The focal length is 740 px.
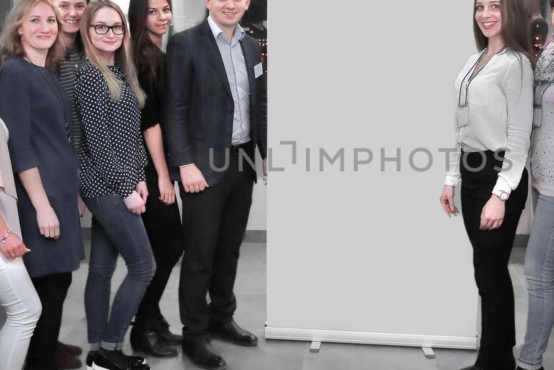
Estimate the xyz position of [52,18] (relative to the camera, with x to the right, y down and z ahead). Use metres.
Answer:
(-0.77, -0.58, 2.65)

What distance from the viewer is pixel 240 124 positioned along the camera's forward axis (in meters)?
3.20

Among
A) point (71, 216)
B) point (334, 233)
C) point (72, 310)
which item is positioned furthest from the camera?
point (72, 310)

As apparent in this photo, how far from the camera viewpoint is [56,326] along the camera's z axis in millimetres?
2872

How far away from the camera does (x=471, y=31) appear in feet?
9.89

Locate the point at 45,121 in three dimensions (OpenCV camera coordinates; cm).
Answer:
(-79, -22, 265)

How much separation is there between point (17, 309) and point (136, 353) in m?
0.88

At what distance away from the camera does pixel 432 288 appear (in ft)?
10.6

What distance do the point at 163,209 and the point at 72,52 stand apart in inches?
29.3

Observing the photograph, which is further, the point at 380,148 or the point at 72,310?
the point at 72,310

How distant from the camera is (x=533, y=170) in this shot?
2.62 meters

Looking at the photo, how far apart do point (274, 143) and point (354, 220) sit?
19.2 inches

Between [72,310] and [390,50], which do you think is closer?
[390,50]

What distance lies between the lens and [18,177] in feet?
8.75

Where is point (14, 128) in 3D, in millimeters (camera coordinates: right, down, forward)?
(-873, -190, 2593)

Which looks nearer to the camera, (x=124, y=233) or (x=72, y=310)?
(x=124, y=233)

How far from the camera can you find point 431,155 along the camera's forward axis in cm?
313

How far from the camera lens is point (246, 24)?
17.9 feet

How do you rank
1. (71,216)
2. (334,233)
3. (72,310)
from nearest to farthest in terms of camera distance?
(71,216) < (334,233) < (72,310)

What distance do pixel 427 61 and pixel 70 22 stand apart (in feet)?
4.77

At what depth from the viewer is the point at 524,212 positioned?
494 centimetres

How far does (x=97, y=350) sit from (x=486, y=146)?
70.6 inches

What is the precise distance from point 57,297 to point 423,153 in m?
1.55
